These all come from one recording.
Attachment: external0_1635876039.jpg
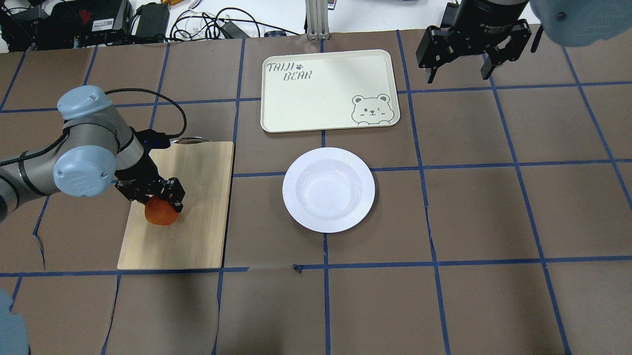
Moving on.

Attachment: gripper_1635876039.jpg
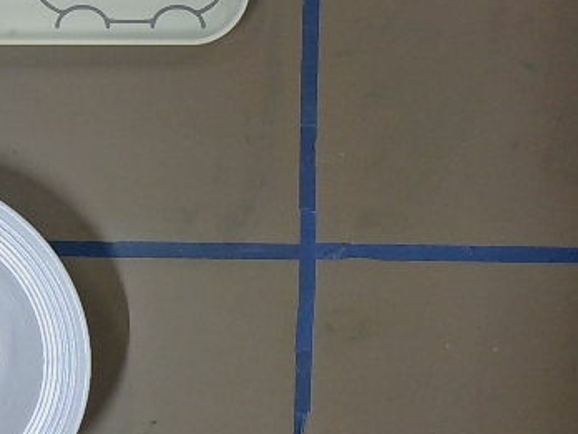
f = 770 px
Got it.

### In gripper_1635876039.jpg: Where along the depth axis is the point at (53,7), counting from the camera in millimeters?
450 mm.

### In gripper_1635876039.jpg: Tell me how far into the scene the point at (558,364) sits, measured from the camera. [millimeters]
491 mm.

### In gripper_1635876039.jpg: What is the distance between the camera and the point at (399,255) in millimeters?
479 mm.

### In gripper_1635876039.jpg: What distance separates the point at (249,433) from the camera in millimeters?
491 mm.

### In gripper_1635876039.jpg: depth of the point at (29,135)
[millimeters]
461 mm.

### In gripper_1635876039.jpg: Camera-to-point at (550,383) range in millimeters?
493 mm.

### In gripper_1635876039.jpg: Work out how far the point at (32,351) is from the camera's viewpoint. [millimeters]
460 mm.

